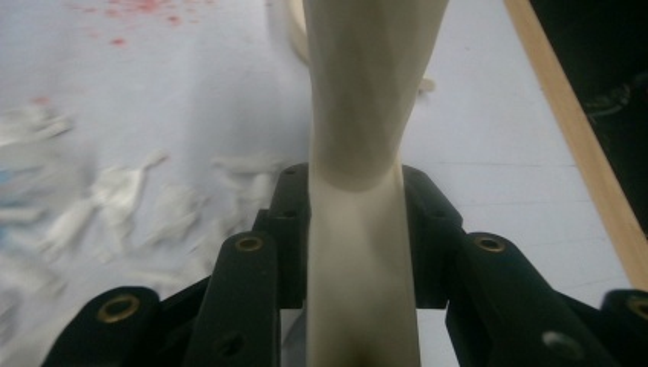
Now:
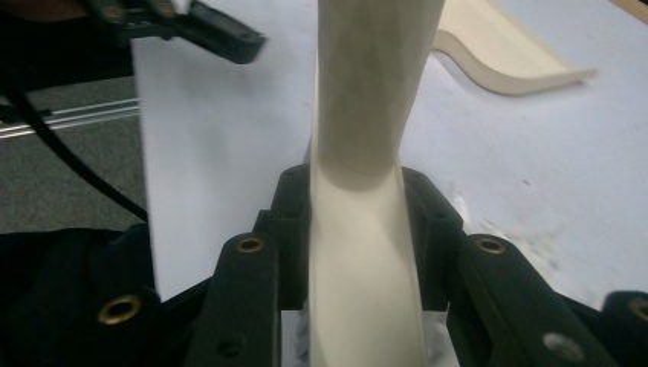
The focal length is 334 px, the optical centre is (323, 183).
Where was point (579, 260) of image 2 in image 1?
hidden
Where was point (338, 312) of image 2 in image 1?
moved
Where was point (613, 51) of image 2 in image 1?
[477, 73]
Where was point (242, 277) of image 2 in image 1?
on the gripper
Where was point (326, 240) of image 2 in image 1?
moved
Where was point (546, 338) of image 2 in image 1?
on the gripper
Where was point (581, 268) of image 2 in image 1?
hidden
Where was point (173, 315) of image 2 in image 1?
on the gripper
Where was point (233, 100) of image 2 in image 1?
out of view
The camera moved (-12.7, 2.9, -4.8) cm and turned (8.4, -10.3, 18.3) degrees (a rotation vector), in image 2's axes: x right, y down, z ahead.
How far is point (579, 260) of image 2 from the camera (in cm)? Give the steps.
In image 1: hidden, so can't triangulate
Estimated depth ≈ 18.2 cm
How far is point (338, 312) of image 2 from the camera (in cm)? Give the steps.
In image 1: it moved, so can't triangulate
Estimated depth ≈ 7.5 cm
